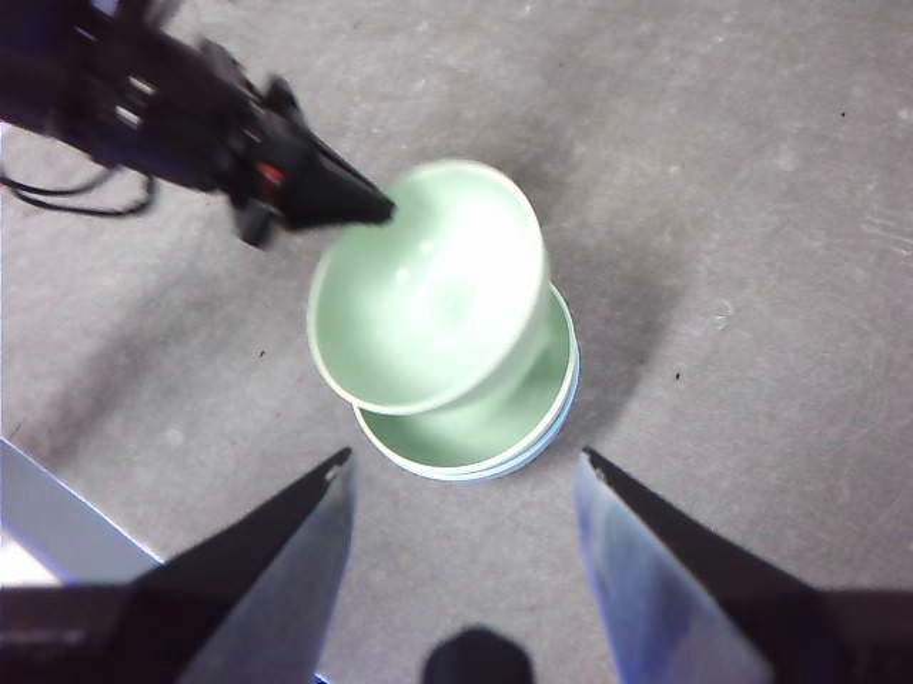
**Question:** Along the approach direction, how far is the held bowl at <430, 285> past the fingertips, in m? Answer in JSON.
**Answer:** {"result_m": 0.240}

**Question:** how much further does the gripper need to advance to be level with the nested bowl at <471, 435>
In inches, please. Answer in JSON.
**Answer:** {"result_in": 8.6}

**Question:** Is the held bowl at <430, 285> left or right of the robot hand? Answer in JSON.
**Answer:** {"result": "left"}

